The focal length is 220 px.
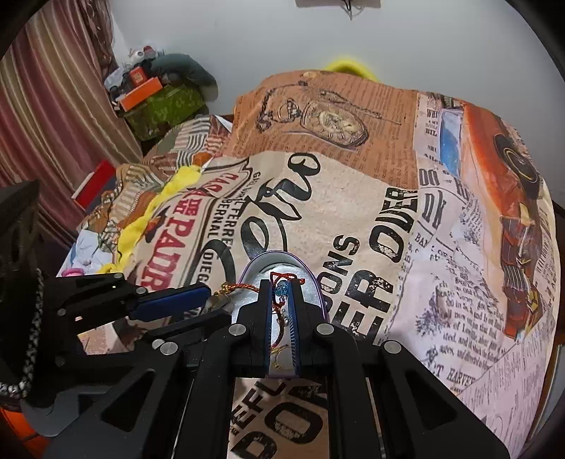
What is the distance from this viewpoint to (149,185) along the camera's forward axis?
69.2cm

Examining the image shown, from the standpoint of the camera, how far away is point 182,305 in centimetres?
13.1

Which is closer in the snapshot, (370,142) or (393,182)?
(393,182)

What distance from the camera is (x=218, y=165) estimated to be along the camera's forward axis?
0.38m

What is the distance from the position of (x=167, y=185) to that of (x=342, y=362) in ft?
1.72

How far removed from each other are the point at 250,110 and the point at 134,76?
3.717 feet

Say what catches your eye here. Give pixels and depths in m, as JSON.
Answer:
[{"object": "tray", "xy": [313, 282], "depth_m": 0.155}, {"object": "bedspread", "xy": [371, 212], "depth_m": 0.215}]

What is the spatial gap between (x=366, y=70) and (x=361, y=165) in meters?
0.97

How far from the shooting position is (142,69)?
32.84 inches

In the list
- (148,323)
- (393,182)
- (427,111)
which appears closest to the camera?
(148,323)

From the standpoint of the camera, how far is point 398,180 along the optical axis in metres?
0.26

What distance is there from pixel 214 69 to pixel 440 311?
1637 mm

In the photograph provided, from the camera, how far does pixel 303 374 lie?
0.219ft

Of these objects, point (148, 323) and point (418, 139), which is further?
point (418, 139)

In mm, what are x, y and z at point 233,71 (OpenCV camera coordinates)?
(-272, -1052, 1115)

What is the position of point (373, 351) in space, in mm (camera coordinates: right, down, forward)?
(37, 44, 67)

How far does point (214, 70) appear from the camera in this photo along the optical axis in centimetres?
113.3

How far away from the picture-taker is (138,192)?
2.149 feet
